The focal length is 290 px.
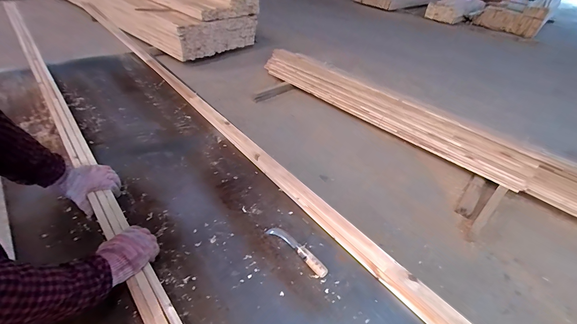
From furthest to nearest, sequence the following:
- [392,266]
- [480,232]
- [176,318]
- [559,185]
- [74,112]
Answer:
[559,185] → [480,232] → [74,112] → [392,266] → [176,318]

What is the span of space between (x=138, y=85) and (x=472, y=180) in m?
2.355

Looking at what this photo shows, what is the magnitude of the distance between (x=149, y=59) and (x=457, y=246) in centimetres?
206.0

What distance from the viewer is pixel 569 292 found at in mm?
1564

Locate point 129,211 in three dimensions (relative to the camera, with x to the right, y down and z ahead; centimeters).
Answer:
(-42.4, 13.3, 77.3)

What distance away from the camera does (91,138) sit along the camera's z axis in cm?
101.8

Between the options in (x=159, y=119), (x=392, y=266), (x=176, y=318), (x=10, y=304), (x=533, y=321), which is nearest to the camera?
(x=10, y=304)

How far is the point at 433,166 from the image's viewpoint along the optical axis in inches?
94.34

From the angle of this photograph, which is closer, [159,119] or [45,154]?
[45,154]

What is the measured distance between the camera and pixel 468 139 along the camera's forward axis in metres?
2.299

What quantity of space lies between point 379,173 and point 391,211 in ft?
1.483

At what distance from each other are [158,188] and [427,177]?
2.066 metres

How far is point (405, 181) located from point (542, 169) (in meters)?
0.880

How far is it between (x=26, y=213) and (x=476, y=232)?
2.120 m

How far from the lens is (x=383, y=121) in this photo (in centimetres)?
258.3

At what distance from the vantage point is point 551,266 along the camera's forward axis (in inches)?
66.50

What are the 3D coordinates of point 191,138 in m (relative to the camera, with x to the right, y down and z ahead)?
(-0.355, -0.085, 1.061)

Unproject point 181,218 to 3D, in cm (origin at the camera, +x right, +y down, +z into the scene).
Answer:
(-29.0, 15.2, 78.4)

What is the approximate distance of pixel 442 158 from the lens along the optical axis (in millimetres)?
2418

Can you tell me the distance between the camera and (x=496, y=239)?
5.825ft

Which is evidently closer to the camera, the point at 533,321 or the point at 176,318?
the point at 176,318

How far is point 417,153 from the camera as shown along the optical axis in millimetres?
2489
